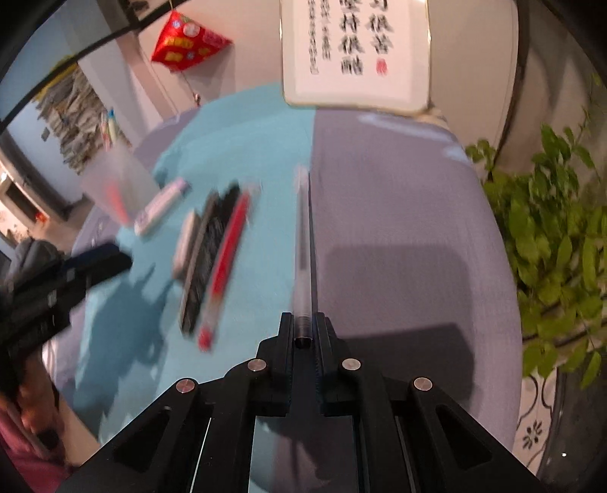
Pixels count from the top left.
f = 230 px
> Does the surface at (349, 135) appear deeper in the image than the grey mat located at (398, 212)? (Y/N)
Y.
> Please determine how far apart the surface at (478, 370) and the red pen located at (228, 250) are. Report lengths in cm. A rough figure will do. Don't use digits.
Eighteen centimetres.
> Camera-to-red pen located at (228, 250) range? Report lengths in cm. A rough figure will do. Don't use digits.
Seventeen centimetres.
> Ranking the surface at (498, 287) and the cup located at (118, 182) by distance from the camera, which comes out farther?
The cup located at (118, 182).
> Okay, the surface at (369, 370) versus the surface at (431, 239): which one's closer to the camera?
The surface at (369, 370).
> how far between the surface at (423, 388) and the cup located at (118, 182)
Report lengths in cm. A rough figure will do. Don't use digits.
Twenty-nine centimetres.
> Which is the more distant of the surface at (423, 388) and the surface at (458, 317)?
The surface at (458, 317).
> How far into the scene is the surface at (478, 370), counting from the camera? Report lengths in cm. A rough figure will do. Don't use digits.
Nine centimetres.
